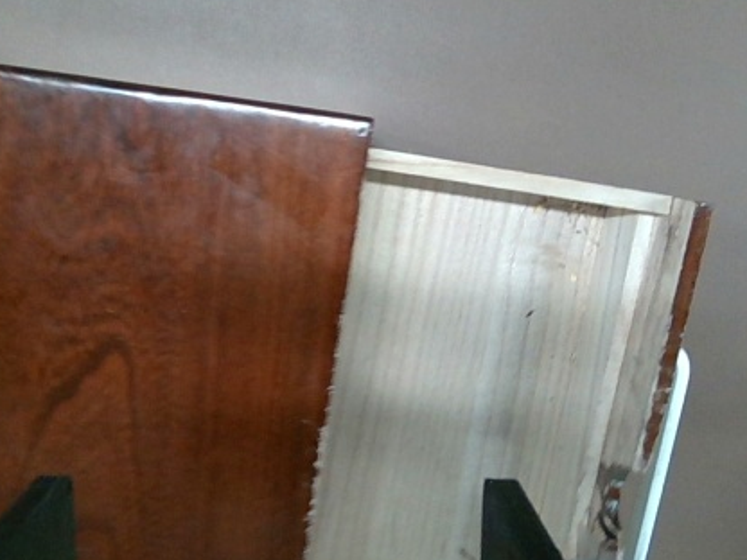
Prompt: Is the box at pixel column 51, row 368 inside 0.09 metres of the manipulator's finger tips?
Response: nope

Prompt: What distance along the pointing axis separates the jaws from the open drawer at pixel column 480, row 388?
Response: 0.244 metres

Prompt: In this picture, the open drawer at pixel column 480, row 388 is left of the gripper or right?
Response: right

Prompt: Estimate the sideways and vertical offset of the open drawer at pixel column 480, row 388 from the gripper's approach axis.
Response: right: 0.103 metres, down: 0.052 metres

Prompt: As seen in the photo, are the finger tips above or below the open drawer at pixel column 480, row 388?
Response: below

